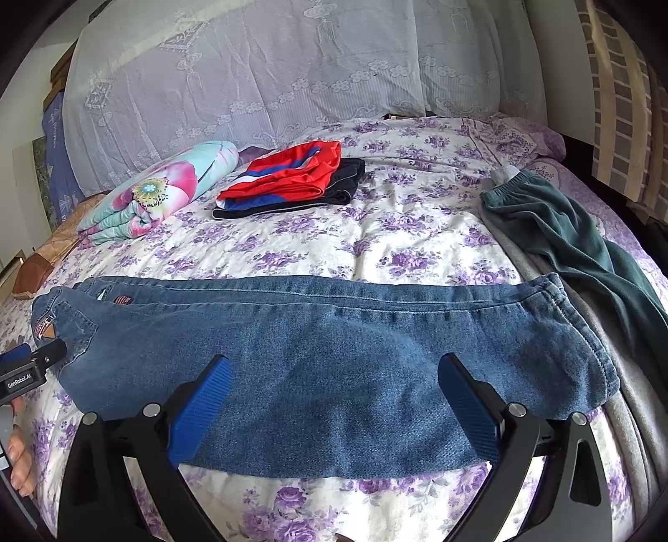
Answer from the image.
The distance from the camera to pixel (398, 136) comes out to 553 mm.
From the camera's viewpoint, the closer of pixel (545, 294) and pixel (209, 480) is pixel (209, 480).
Pixel (419, 426) and pixel (474, 108) differ in depth, and the closer of them is pixel (419, 426).
Relative to the camera, pixel (319, 327) sits at a depth of 185 mm.
Looking through the camera, pixel (288, 183) is about 406 mm away.
Straight-line distance, pixel (288, 183) to pixel (398, 136): 344 mm.
